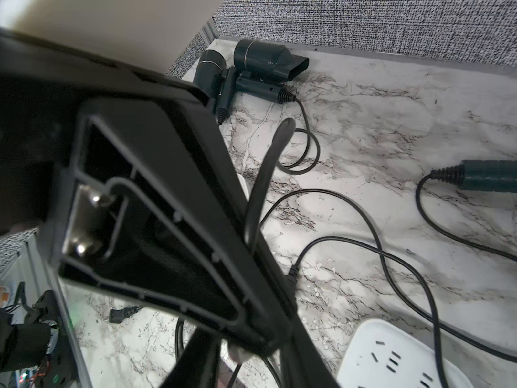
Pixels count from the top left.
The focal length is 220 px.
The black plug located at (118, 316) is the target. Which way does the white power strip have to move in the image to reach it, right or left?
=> Left.
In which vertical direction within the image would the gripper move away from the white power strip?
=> Up.
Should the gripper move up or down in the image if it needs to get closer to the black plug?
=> Down.
